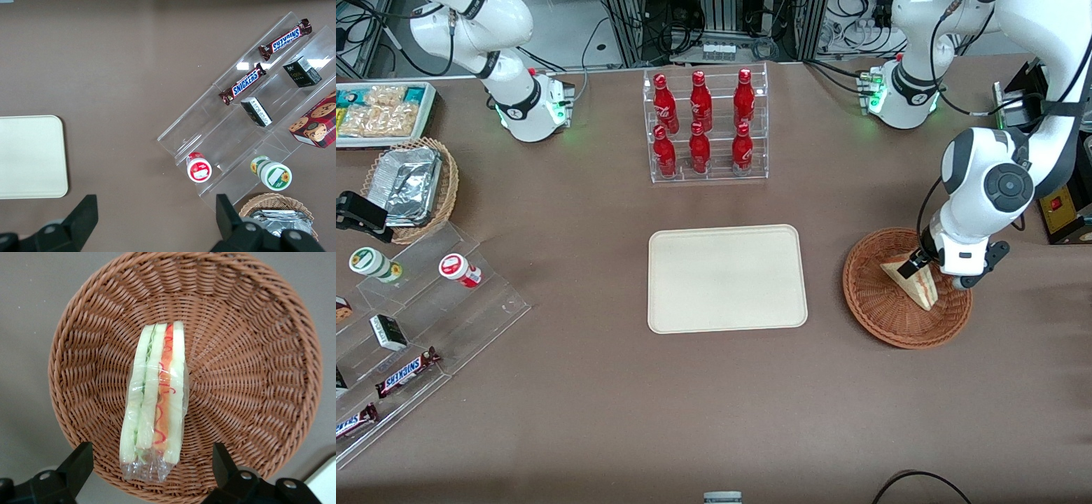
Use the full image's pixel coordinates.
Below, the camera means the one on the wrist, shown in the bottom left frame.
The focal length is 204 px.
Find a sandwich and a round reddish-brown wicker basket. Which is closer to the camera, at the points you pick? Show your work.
Sandwich: pixel (158, 404), depth ≈ 17.0 cm
Round reddish-brown wicker basket: pixel (252, 373), depth ≈ 25.2 cm
Comparison: 17.0 < 25.2
Answer: sandwich
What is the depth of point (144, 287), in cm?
22.7
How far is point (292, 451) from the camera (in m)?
0.22
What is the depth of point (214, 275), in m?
0.21
